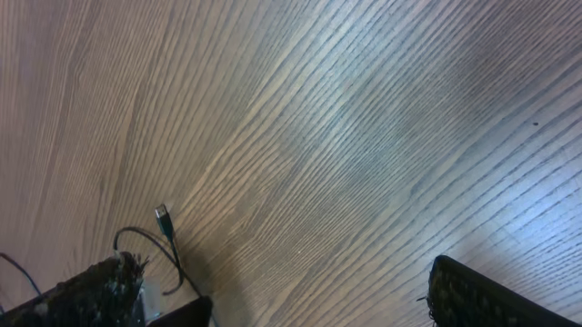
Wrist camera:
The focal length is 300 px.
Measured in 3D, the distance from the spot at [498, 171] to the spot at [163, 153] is 34 cm.
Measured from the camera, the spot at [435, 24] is 22 cm away.
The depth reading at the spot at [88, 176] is 42 cm.
